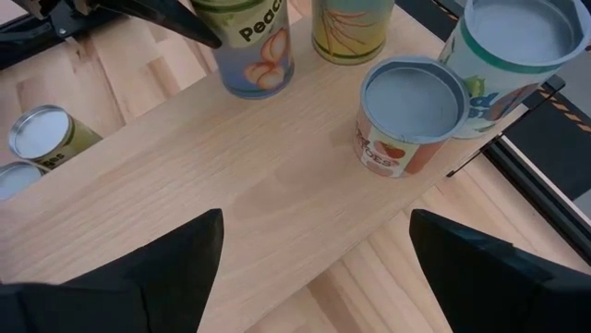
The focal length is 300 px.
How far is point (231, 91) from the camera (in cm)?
26.3
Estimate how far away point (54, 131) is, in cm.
32.8
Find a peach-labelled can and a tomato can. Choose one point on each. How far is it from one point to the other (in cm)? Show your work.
Peach-labelled can: at (254, 46), depth ≈ 20.9 cm
Tomato can: at (406, 115), depth ≈ 19.1 cm
Gap across the image ≈ 11.2 cm
Depth gap = 20.9 - 19.1 = 1.8 cm
Straight-line distance = √(gap across the image² + depth gap²) = √(11.2² + 1.8²) = 11.3 cm
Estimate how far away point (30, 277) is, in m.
0.219
